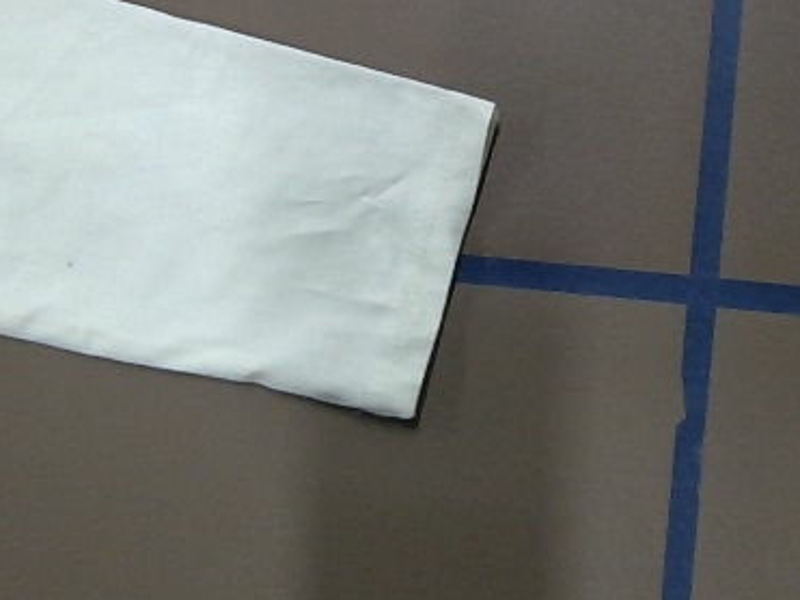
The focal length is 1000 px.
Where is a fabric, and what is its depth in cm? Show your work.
Location: (100, 178)
Edge pixels: (95, 352), (179, 20)
Apparent size = sqrt((179 - 95)^2 + (352 - 20)^2) = 342 px
True size: about 12.4 cm
Distance = focal length * true size / apparent size = 1000 * 12.4 / 342 = 36.3 cm
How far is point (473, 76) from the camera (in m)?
0.353
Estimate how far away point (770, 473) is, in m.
0.339
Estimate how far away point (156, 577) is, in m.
0.358
